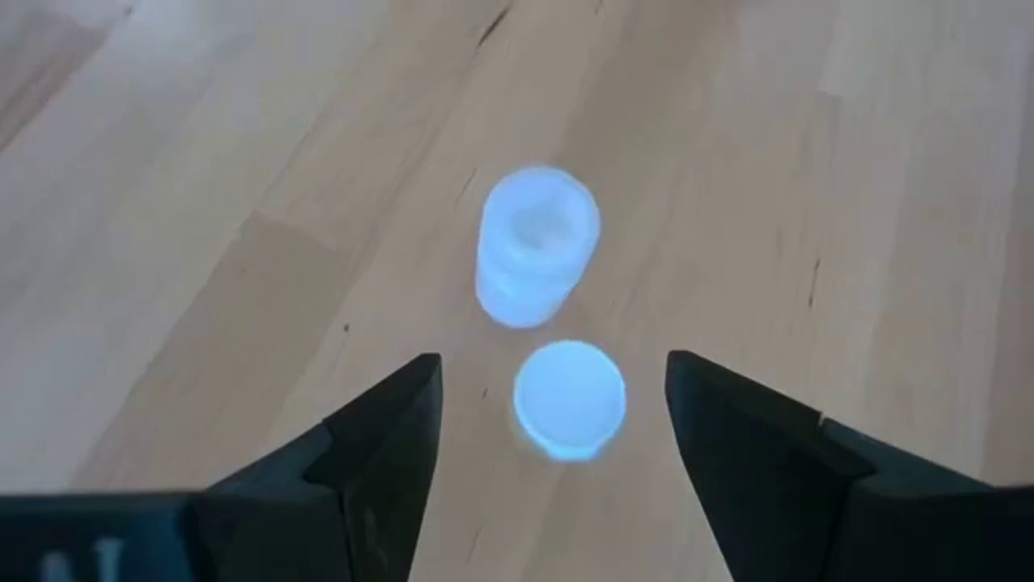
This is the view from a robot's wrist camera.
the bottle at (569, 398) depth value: 0.12 m.
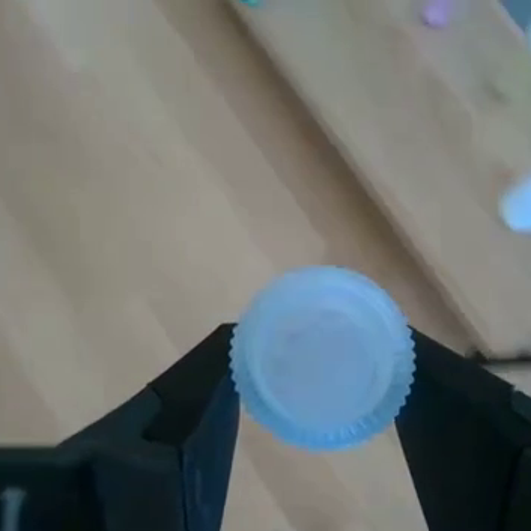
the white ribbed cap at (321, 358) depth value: 0.08 m.
